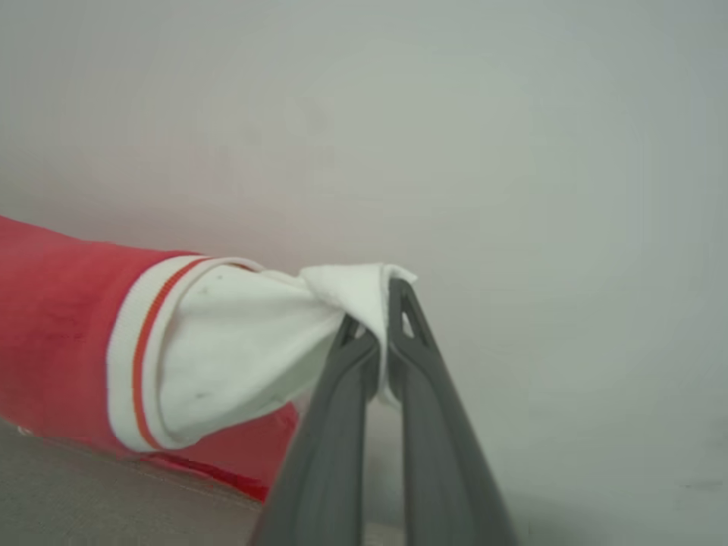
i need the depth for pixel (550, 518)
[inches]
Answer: 18.5 in
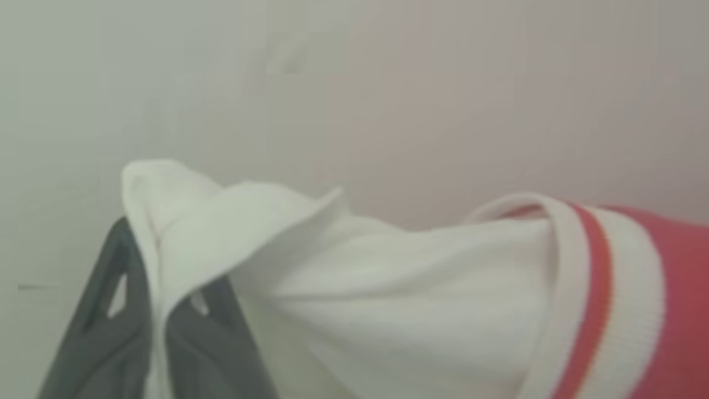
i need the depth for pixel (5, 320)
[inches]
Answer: 10.6 in
